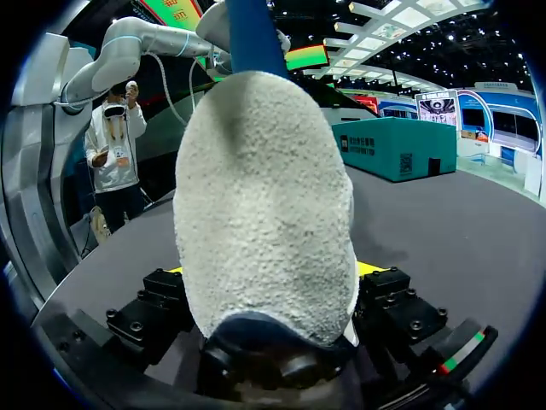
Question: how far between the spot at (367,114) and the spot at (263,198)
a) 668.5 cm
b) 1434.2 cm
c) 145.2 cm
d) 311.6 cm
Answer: d

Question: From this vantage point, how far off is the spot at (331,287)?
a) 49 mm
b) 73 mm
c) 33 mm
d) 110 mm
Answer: a

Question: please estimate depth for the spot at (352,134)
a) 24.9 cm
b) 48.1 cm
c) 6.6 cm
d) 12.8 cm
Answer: b

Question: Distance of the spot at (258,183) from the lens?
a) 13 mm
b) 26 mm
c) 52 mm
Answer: c

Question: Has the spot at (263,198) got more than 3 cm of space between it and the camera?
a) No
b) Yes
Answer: b

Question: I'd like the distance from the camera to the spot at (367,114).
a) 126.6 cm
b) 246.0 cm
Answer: b

